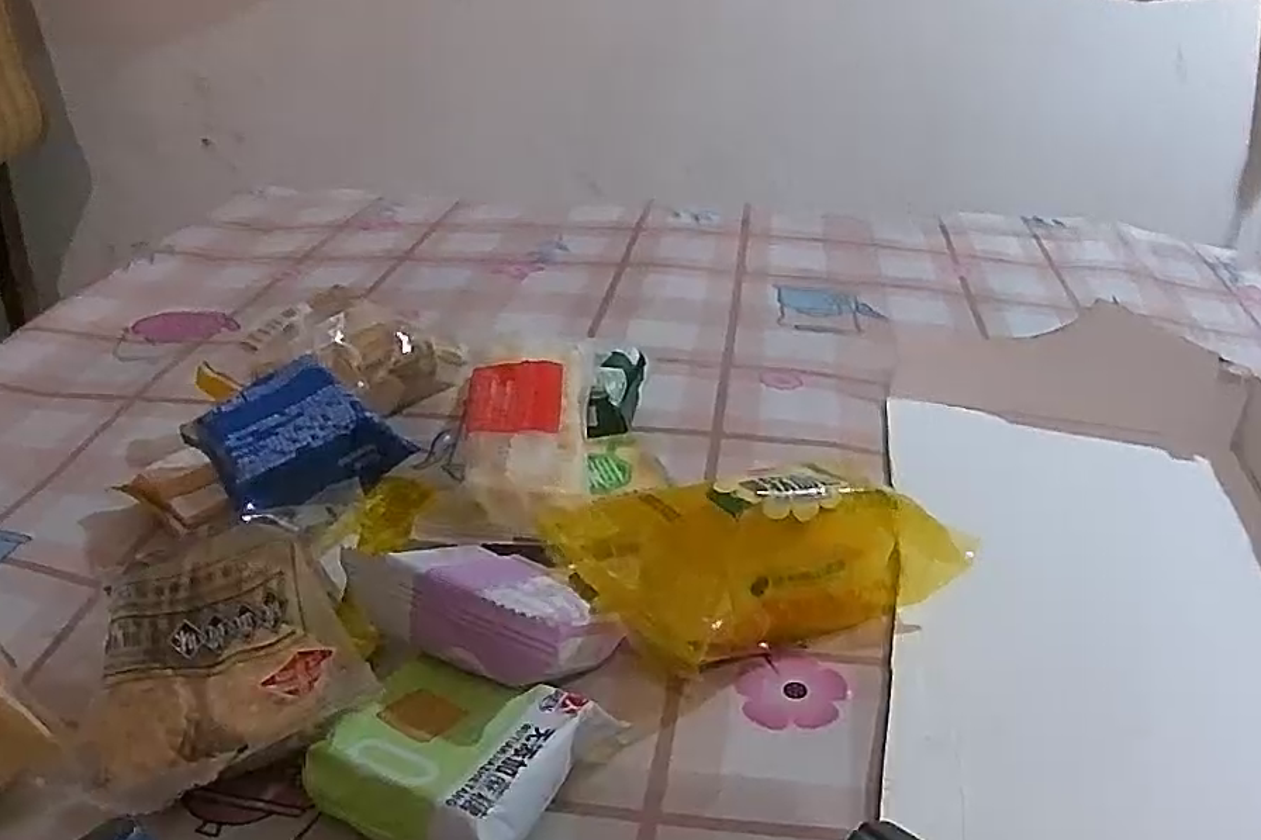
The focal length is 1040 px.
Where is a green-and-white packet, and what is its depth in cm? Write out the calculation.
Location: (455, 777)
Edge pixels: (366, 705), (545, 810)
Size in the image = sqrt((545 - 366)^2 + (810 - 705)^2) = 208 px
Physical size ≈ 5.3 cm
Depth = focal length * physical size / size in the image = 1040 * 5.3 / 208 = 26.5 cm
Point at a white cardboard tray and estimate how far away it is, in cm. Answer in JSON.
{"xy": [1102, 643], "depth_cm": 29.0}
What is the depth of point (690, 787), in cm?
25.9
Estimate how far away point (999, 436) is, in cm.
39.8
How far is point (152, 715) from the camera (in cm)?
25.3
